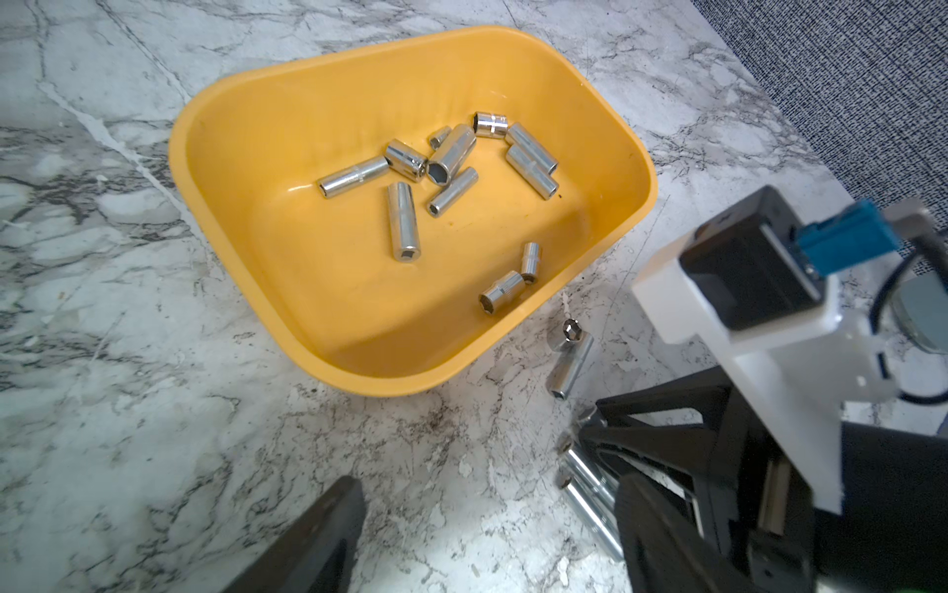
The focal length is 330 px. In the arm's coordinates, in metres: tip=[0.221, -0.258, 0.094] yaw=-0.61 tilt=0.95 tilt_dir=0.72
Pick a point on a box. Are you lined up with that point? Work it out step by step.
Box: at (326, 267)
Where the gripper would land if it went straight down: (433, 480)
Error right in the picture ≈ -0.067 m
Error up in the picture ≈ 0.102 m
Picture right, in the arm's axes = (cos(yaw), sin(yaw)) = (cos(-0.61), sin(-0.61)) = (0.820, -0.573)
Picture up, in the arm's axes = (-sin(yaw), cos(yaw)) = (0.573, 0.820)
Move = error right · picture right + error up · picture up = -0.067 · (0.820, -0.573) + 0.102 · (0.573, 0.820) = (0.004, 0.122) m
Target = tip + move = (0.221, -0.258) + (0.004, 0.122) = (0.225, -0.136) m
Length of the move = √(0.004² + 0.122²) = 0.122 m
Lined up (within 0.02 m)? 0.122 ≥ 0.02, so no
